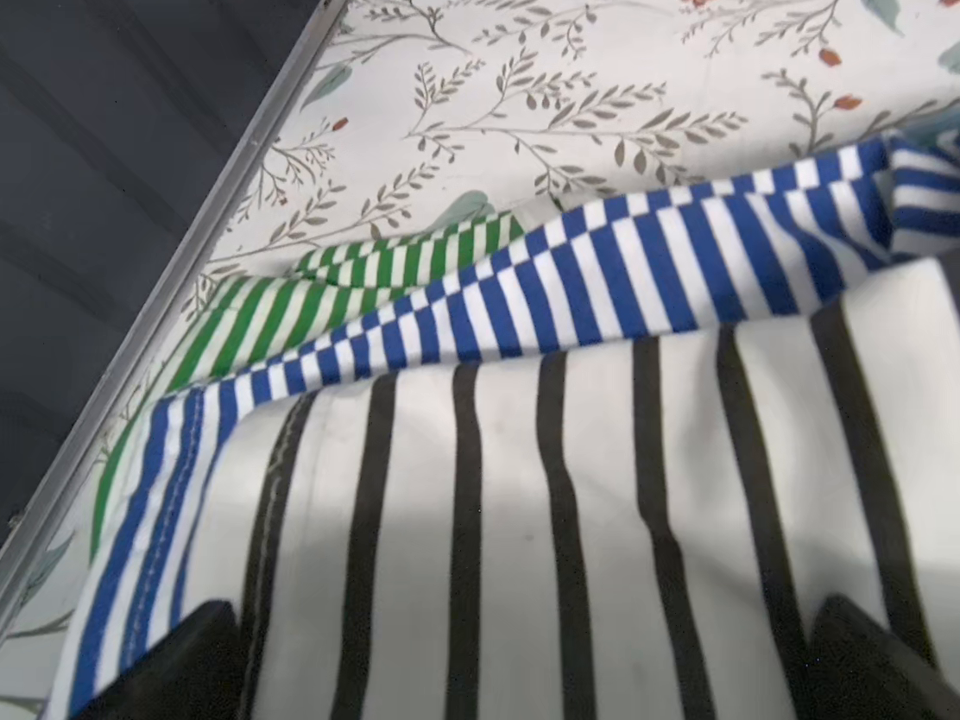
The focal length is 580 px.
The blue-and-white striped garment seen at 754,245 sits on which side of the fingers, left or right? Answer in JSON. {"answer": "right"}
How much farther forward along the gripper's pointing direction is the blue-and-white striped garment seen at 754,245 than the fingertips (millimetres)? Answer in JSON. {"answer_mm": 55}
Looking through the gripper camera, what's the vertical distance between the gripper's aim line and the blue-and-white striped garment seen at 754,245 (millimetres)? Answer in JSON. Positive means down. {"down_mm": -41}
